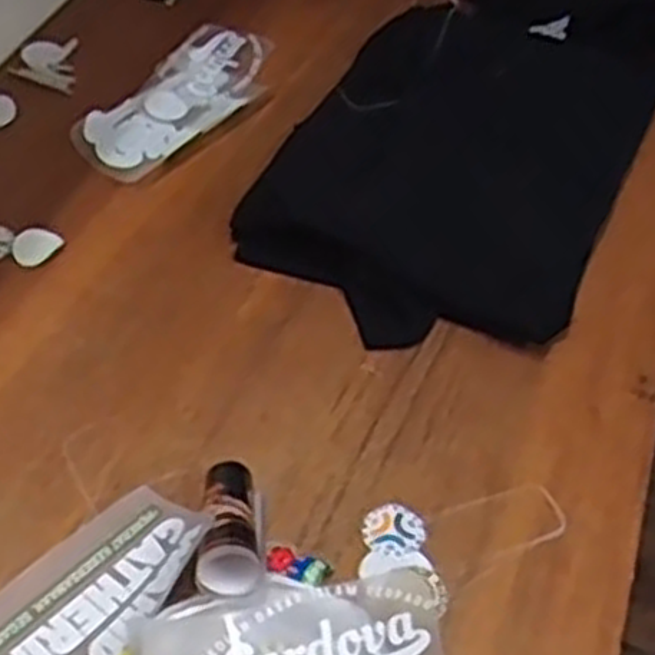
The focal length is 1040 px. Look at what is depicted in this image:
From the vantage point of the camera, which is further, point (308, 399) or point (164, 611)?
point (308, 399)

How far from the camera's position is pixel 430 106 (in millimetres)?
1250

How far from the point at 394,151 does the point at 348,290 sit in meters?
0.17

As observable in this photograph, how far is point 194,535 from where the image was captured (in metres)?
0.85

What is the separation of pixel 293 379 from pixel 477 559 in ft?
0.87

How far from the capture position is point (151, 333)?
3.539 ft

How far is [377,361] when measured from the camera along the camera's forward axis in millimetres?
1068

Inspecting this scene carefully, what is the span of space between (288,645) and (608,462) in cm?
37.2

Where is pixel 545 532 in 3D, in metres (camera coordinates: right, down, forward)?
(0.197, 0.185, 0.928)

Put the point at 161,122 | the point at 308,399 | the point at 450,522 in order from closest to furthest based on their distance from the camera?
the point at 450,522 < the point at 308,399 < the point at 161,122

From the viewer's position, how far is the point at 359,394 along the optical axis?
1.03 meters

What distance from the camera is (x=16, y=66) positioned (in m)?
1.39

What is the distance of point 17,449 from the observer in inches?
37.49

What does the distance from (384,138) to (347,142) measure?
44 millimetres

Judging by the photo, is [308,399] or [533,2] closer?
[308,399]

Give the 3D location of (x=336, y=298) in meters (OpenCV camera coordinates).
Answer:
(0.009, -0.030, 1.117)

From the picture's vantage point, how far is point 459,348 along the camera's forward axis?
3.523 feet

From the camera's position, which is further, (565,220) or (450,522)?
(565,220)

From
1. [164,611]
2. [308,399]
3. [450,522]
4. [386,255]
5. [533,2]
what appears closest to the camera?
[164,611]

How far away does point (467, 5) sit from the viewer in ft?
4.94

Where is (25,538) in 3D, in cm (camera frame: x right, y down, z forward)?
(-25.7, 17.9, 88.0)

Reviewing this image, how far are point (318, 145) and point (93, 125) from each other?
276 millimetres

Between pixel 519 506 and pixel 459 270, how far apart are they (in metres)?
0.29
